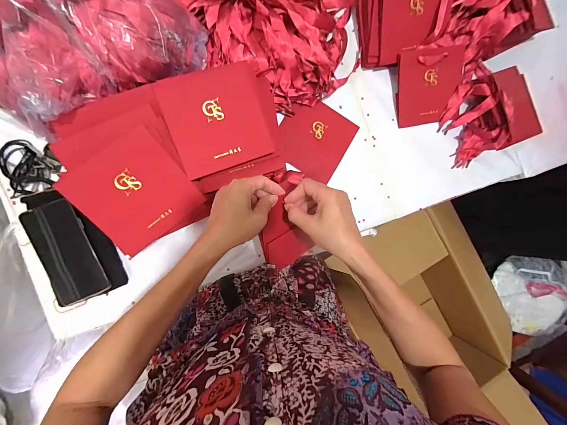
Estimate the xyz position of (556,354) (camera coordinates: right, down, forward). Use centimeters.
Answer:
(95.1, 49.4, 96.0)

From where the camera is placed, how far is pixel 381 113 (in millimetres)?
568

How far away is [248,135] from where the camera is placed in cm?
43.0

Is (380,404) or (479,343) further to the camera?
(479,343)

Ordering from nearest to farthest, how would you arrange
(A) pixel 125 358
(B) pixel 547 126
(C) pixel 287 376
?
1. (C) pixel 287 376
2. (A) pixel 125 358
3. (B) pixel 547 126

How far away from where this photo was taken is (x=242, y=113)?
0.427 metres

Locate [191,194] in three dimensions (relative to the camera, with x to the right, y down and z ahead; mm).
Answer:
(-140, -28, 419)

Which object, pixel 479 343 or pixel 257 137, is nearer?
pixel 257 137

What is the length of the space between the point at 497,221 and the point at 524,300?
451 mm

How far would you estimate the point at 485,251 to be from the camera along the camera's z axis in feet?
2.691

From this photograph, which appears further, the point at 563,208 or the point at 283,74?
the point at 563,208

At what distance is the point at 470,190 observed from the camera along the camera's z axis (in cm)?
59.4

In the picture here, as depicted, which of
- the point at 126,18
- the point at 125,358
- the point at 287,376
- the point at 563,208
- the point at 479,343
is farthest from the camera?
the point at 479,343

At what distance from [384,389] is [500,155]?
0.605 meters

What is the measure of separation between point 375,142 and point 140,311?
1.653ft

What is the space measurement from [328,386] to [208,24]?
0.530m

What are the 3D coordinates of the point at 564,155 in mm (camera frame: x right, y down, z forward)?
(651, -132, 639)

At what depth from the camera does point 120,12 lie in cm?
36.3

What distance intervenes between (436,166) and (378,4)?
1.082ft

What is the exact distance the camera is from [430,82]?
0.554 metres

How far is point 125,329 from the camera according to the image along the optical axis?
297 millimetres

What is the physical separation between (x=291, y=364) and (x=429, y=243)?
72.0 centimetres

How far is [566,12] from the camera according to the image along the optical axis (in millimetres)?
659
